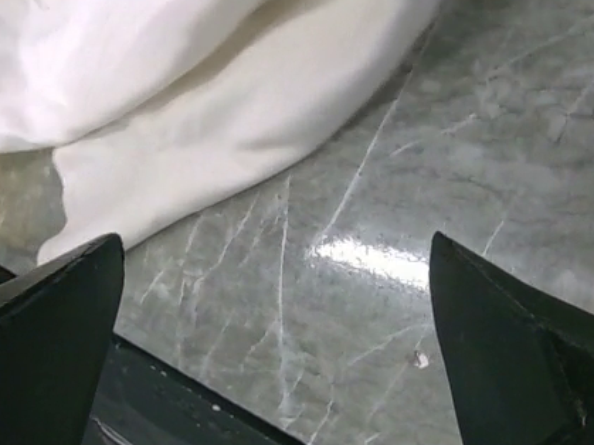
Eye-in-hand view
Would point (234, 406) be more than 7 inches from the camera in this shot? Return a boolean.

true

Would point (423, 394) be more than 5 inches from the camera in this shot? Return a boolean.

true

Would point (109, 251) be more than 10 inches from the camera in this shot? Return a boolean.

false

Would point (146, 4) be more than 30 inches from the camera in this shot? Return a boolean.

false

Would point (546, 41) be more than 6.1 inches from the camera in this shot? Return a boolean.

true

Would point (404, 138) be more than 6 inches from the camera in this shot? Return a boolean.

true

